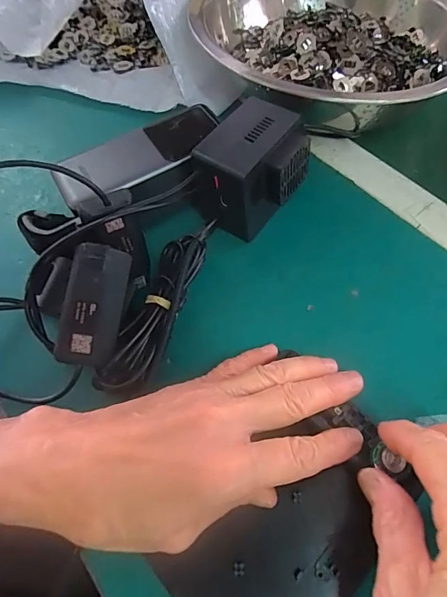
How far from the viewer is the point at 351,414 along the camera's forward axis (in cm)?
23.5

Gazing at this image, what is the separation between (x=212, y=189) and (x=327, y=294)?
0.109 meters

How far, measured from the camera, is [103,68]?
450mm

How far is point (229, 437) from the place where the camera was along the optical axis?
0.653ft

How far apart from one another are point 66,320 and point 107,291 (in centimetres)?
2.9

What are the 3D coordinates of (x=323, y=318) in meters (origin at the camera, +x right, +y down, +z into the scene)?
(0.072, 0.011, 0.278)

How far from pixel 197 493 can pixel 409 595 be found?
0.294 ft

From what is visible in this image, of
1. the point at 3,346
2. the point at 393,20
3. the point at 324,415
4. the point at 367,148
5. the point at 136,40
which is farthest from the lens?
the point at 136,40

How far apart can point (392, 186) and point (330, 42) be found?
136mm

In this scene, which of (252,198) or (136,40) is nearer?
(252,198)

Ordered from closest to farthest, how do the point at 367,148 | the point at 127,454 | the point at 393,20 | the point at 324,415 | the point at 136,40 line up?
1. the point at 127,454
2. the point at 324,415
3. the point at 367,148
4. the point at 393,20
5. the point at 136,40

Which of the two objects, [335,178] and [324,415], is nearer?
[324,415]

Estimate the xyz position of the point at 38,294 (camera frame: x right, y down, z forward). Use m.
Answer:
(-0.115, -0.006, 0.287)

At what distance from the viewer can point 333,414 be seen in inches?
9.24

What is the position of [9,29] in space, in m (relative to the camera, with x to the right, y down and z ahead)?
(-0.220, -0.288, 0.446)

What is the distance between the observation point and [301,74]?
1.055 ft

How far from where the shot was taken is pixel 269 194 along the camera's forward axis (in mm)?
294

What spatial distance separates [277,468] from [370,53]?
34.0 cm

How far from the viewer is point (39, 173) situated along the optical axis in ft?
1.242

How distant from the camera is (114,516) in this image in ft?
0.630

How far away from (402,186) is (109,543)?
12.23 inches

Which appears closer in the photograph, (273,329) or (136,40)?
(273,329)

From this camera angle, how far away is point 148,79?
424mm
